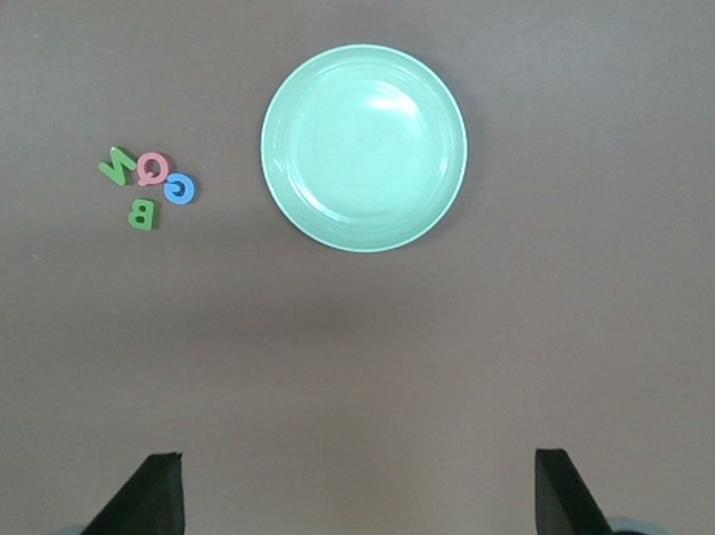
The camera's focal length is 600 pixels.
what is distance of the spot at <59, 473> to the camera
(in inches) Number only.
28.3
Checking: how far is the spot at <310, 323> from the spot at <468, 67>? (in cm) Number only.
30.9
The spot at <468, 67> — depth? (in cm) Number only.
57.0
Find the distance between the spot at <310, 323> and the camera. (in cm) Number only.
64.5
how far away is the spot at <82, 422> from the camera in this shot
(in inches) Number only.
27.6
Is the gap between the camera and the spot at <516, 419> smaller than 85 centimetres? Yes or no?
Yes
